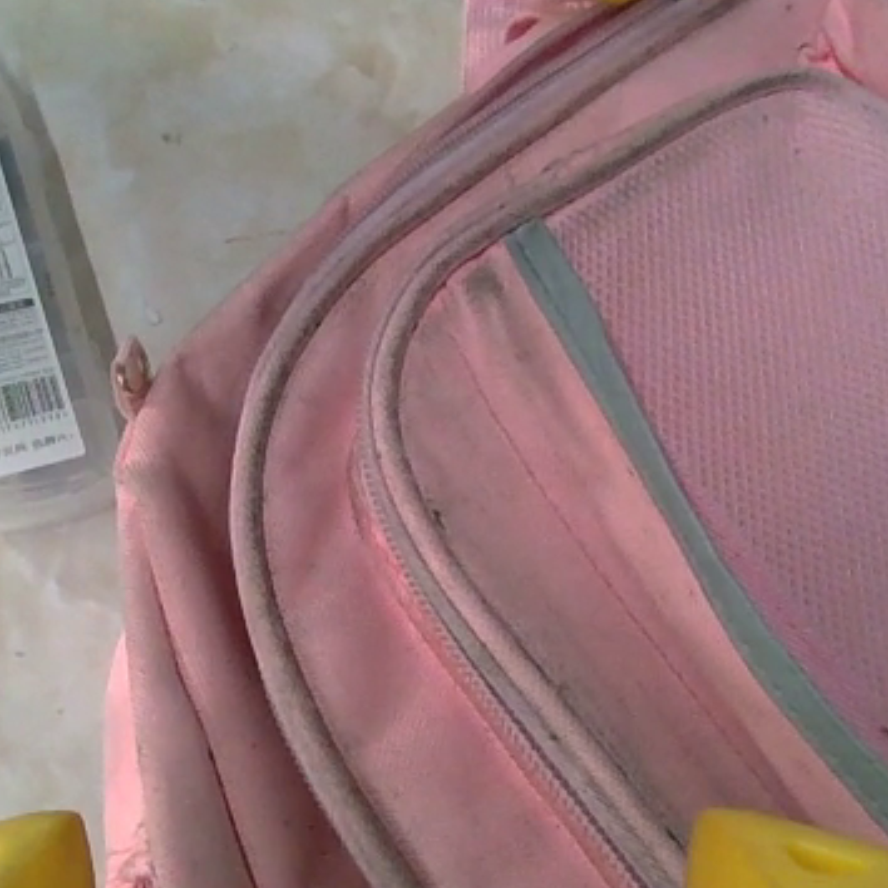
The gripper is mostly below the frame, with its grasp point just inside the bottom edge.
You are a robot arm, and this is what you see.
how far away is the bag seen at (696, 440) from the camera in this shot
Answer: ~174 mm
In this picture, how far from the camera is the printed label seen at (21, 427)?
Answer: ~227 mm
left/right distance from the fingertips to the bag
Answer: right: 54 mm
